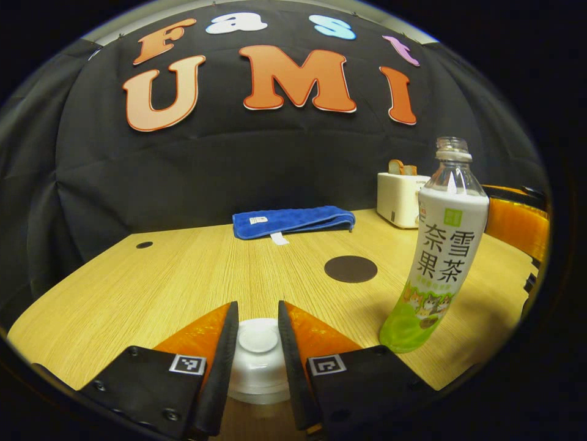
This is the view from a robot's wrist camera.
Would you say the table seen at <157, 282> is behind the white teacup lid seen at <258, 343>, depth-wise, from the camera's view?
1) No
2) Yes
2
Depth of the spot at pixel <149, 246> minus depth of the spot at pixel <394, 337>?
1) 30 cm
2) 17 cm
3) 53 cm
4) 10 cm
1
Say the depth of the spot at pixel <361, 269>.
1) 9 cm
2) 17 cm
3) 32 cm
3
Guess how far the spot at pixel <389, 206> is from the lens.
1) 78 cm
2) 37 cm
3) 114 cm
4) 53 cm
4
